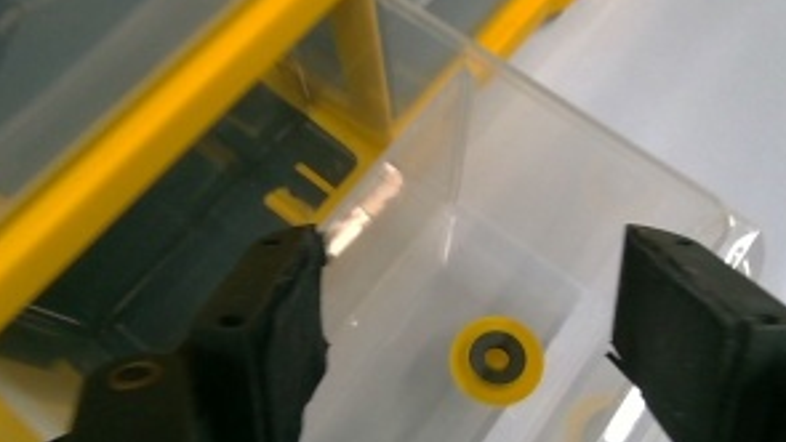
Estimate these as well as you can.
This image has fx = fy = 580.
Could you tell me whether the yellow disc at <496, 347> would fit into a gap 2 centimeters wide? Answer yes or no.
no
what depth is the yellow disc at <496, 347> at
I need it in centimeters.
about 20.1 centimeters
